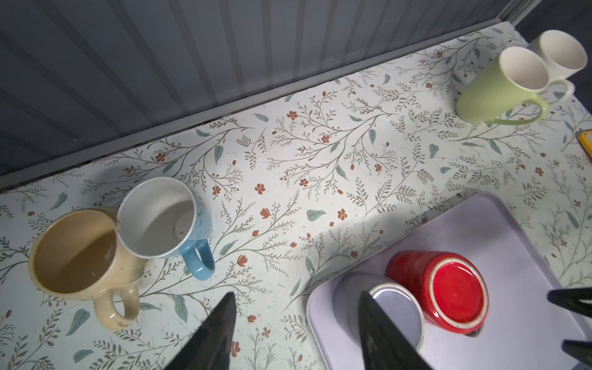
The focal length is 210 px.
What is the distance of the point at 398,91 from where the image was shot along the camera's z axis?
0.426 m

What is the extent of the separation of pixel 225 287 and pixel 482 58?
68.5 cm

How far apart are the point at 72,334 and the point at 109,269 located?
149mm

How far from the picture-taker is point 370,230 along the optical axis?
0.340 metres

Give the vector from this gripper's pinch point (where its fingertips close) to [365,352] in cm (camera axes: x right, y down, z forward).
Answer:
(2.9, 1.2, -1.1)

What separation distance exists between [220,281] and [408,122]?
16.67 inches

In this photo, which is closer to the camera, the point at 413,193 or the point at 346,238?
the point at 346,238

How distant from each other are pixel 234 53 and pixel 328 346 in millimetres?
432

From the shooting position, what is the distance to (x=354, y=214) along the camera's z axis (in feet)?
1.137

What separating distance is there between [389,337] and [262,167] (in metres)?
0.312

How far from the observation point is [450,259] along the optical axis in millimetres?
247

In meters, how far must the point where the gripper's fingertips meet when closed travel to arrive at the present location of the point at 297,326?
0.242

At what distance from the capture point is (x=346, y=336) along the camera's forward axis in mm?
291

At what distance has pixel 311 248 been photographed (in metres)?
0.325

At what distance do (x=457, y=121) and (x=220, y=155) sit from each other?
1.519 feet

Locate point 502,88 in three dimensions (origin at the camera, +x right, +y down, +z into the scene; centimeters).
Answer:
(33.1, -14.4, 33.3)

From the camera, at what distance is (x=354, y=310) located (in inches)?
9.09

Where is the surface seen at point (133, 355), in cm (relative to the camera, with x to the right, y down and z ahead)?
(-21.3, 20.8, 27.0)

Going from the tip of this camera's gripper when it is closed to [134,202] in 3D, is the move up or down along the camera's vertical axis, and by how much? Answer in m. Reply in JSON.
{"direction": "up", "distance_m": 0.032}

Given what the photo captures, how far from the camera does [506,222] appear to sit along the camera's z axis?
35.8cm

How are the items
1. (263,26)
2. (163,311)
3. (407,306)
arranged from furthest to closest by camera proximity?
1. (263,26)
2. (163,311)
3. (407,306)

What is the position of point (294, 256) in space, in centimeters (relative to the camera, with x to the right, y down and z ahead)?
(-0.3, 10.3, 32.0)

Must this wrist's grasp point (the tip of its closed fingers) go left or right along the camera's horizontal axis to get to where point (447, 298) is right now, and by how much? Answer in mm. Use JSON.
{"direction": "right", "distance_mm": 175}

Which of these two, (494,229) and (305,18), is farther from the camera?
(494,229)

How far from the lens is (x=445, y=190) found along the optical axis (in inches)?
14.61

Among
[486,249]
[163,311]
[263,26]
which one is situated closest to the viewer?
[163,311]

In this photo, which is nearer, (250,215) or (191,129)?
(250,215)
